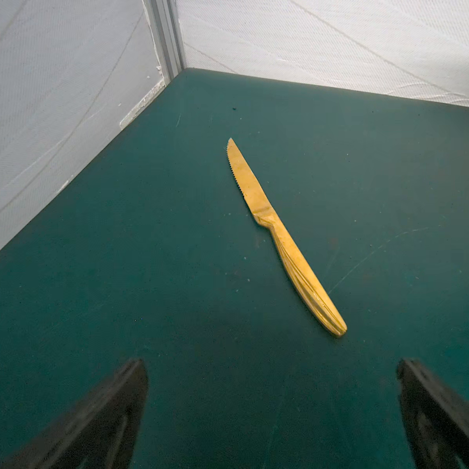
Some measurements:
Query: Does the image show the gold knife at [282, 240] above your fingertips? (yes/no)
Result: Yes.
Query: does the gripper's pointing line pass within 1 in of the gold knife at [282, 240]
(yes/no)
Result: Yes.
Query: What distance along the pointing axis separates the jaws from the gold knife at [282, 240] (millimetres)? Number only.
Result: 114
